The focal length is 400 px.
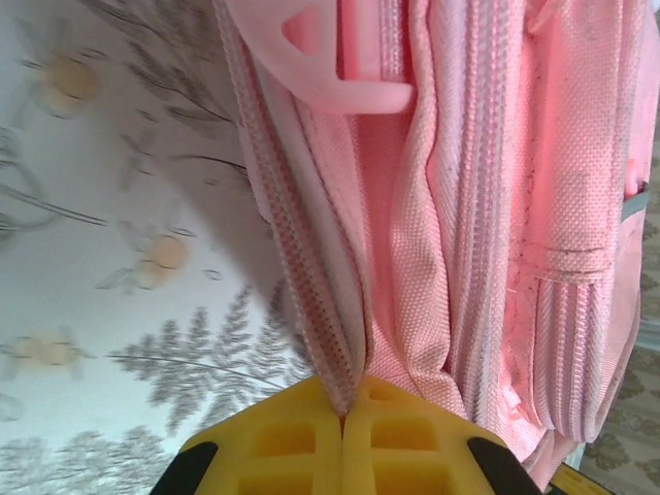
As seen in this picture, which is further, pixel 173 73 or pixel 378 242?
pixel 173 73

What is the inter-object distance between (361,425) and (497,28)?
0.254 feet

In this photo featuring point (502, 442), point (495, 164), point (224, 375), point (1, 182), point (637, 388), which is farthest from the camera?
point (637, 388)

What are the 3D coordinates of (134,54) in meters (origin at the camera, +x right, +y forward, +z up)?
(-0.062, 0.124, 0.060)

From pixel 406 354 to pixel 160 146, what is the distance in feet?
0.336

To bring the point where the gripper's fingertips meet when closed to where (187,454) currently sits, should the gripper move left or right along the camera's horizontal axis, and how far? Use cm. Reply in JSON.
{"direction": "left", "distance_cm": 2.4}

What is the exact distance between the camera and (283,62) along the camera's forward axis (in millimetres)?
72

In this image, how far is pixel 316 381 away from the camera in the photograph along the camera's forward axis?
86 millimetres

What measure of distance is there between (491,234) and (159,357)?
116 millimetres

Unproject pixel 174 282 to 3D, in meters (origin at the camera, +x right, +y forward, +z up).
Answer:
(-0.056, 0.141, -0.012)

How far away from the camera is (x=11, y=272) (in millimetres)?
108

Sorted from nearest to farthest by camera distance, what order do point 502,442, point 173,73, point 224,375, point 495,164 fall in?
point 502,442
point 495,164
point 173,73
point 224,375

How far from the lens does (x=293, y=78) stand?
73mm

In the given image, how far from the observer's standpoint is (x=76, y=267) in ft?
0.390

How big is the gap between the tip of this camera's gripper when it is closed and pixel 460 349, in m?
0.030

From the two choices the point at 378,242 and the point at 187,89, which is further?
the point at 187,89

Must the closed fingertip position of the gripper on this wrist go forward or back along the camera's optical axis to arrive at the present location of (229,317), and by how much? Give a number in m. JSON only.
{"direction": "forward", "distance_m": 0.065}

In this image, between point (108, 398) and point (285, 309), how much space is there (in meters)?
0.074

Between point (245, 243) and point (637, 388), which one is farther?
point (637, 388)

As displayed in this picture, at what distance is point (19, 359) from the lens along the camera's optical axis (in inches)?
4.37

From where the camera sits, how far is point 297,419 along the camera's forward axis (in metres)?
0.072

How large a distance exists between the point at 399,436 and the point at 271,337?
109mm

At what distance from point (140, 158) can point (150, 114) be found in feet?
0.047

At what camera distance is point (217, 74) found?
144 millimetres

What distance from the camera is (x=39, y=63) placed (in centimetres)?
10.7

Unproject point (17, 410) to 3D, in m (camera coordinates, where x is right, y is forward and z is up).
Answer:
(-0.089, 0.112, -0.046)

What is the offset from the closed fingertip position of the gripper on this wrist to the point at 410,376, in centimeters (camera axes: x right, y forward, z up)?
(1.7, 0.2, 0.4)
